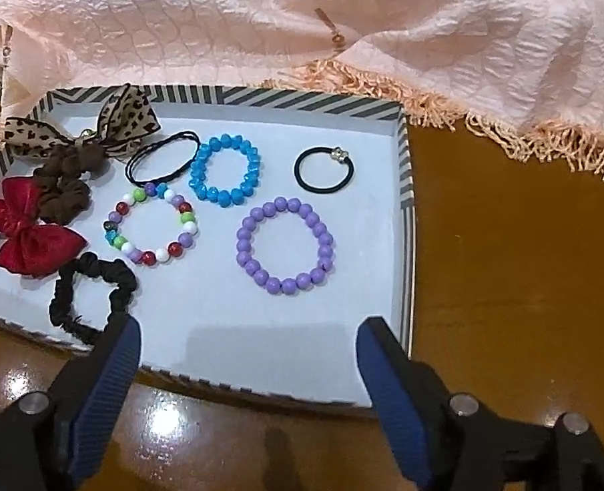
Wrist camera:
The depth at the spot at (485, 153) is 320 mm.
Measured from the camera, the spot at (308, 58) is 379 mm away.
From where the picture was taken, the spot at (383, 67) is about 357 mm away.
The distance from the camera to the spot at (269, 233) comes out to 273 mm.
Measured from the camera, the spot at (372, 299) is 246 mm away.
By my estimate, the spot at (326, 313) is 242 mm from the camera.
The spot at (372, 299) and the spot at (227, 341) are 90 mm apart.
